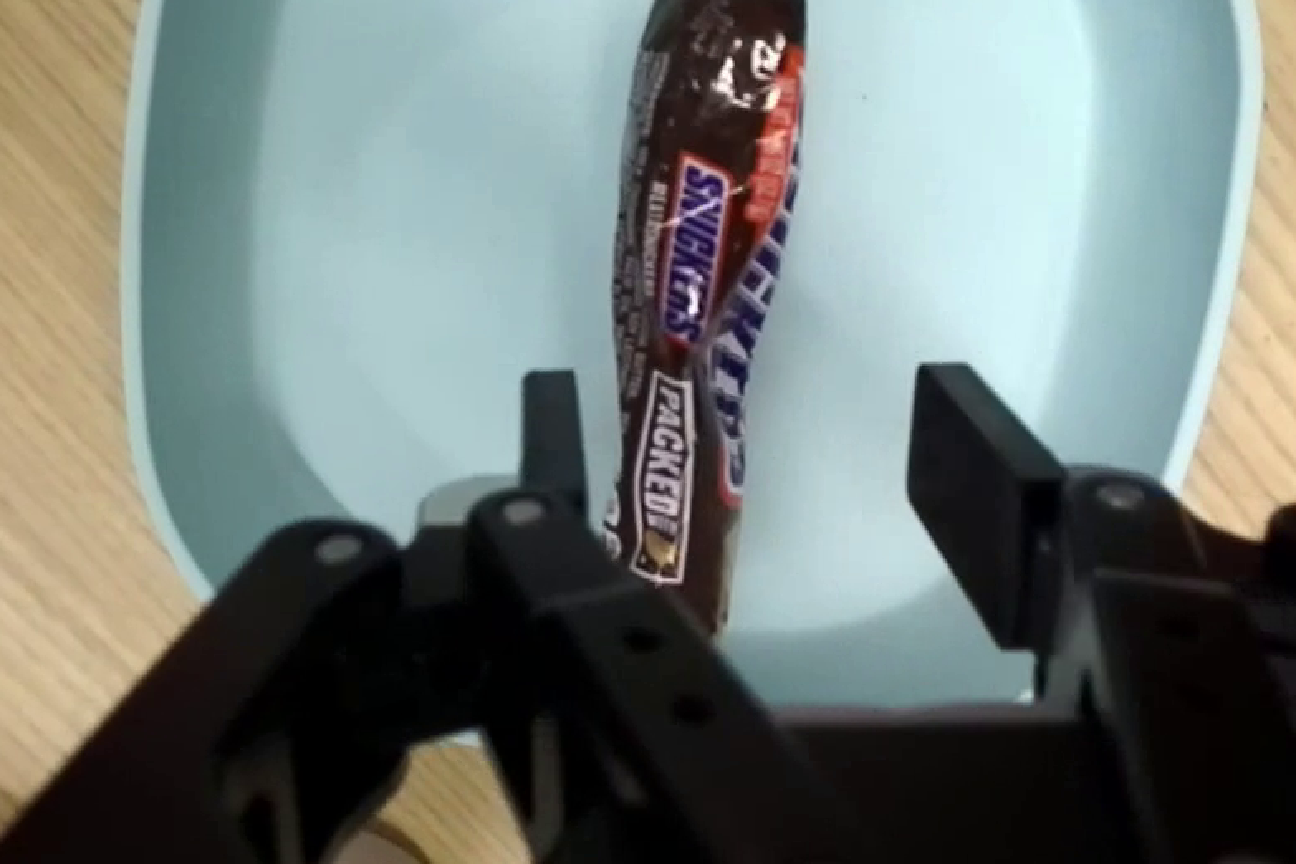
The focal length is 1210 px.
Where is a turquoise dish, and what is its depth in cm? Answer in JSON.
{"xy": [436, 141], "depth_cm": 23.2}
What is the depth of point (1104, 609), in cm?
9.6
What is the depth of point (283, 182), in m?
0.235
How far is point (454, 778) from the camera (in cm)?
26.4
